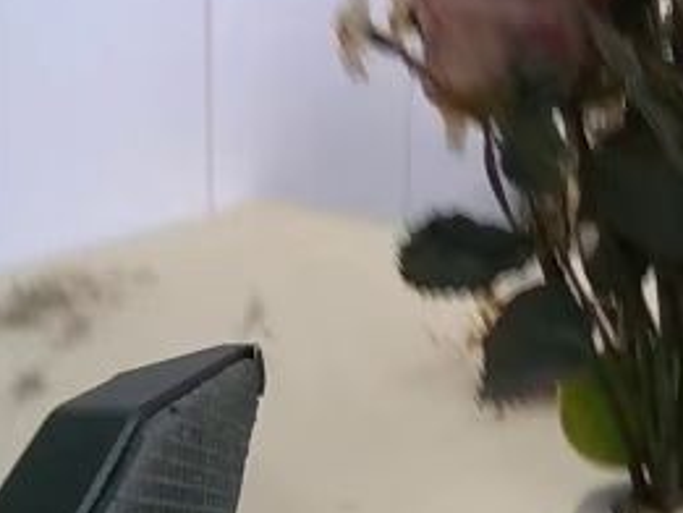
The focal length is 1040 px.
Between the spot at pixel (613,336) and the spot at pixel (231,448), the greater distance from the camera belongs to the spot at pixel (613,336).
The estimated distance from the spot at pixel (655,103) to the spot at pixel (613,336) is 1.7 inches.
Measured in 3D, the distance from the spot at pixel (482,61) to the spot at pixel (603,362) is 2.3 inches.
